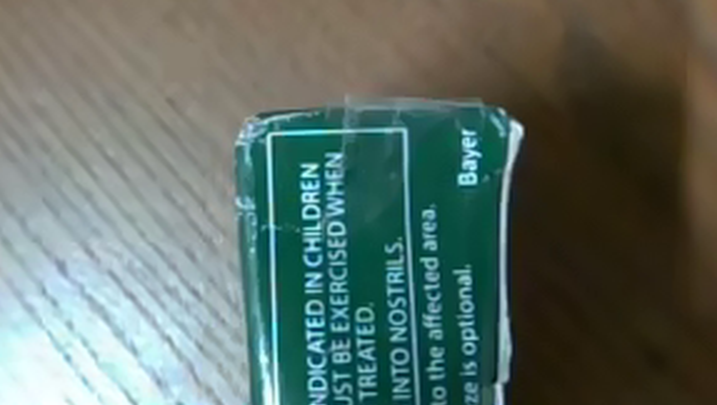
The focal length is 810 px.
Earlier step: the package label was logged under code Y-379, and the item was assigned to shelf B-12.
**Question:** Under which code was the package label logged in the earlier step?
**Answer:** The package label was logged under code Y-379.

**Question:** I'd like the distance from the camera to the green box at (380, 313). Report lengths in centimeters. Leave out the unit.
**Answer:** 7.5

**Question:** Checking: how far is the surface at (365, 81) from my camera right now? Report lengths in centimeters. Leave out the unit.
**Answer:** 14.0

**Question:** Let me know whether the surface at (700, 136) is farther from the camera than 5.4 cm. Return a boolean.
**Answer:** true

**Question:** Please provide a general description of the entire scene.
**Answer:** A worn carton with white printed text, turned sideways, extends up from the bottom edge of the picture. Behind it is a brown, wood-like surface with fine streaks, brightly lit on the left and dark on the right.

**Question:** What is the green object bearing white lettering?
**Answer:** A medicine box

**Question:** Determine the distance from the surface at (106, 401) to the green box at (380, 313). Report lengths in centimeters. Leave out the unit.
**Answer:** 8.5

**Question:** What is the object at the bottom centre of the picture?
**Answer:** It is a printed cardboard package with the name Bayer on it.

